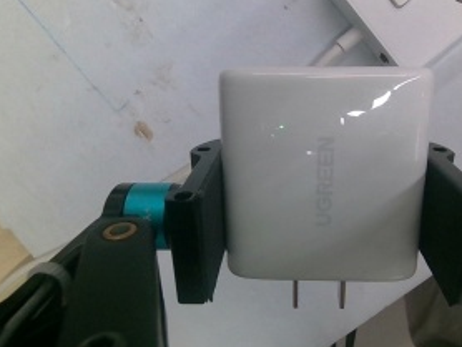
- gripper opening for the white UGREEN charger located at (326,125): 52mm
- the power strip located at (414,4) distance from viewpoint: 216mm
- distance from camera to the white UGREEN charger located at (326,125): 89mm
